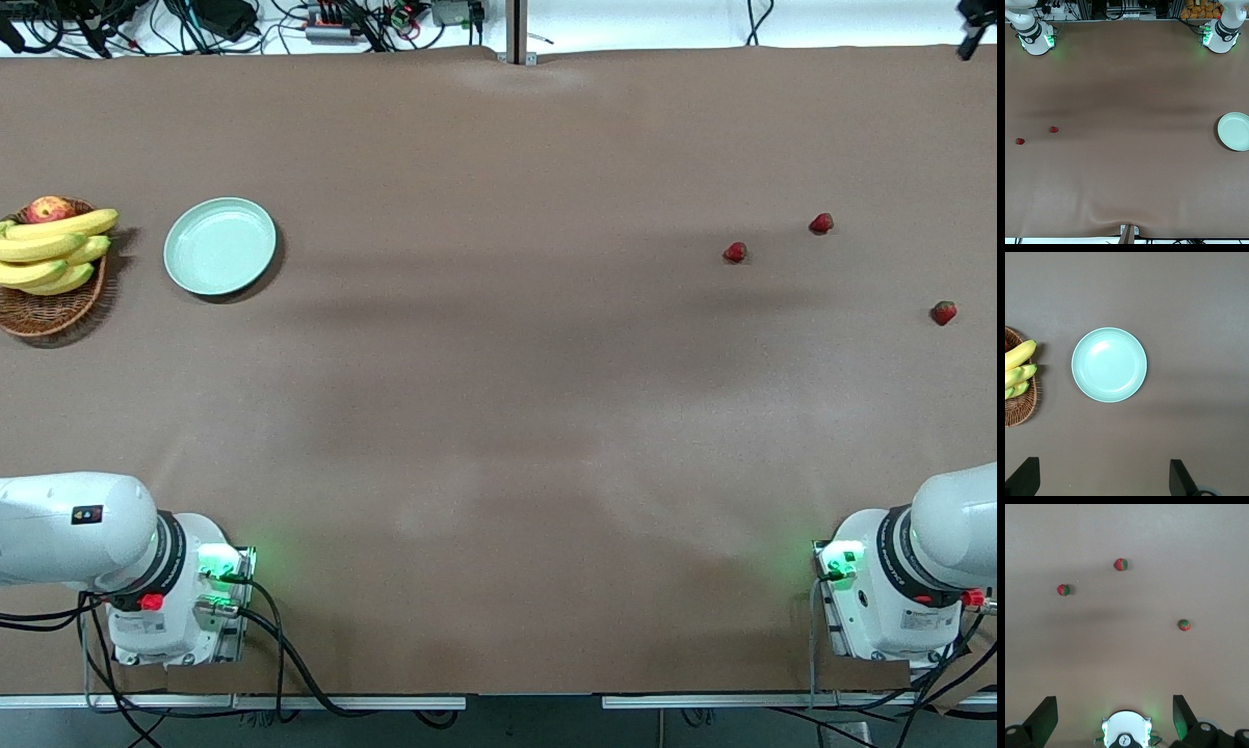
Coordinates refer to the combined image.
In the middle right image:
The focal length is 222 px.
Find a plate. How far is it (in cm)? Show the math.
Pixel: (1109, 364)
Opposite edges: (1071, 364), (1147, 364)
Size in the image = 1147 - 1071 = 76 px
True size: about 20.1 cm
Depth = focal length * true size / size in the image = 222 * 20.1 / 76 = 58.7 cm
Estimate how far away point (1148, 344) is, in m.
0.597
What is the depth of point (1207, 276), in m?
0.564
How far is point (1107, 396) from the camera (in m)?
0.609
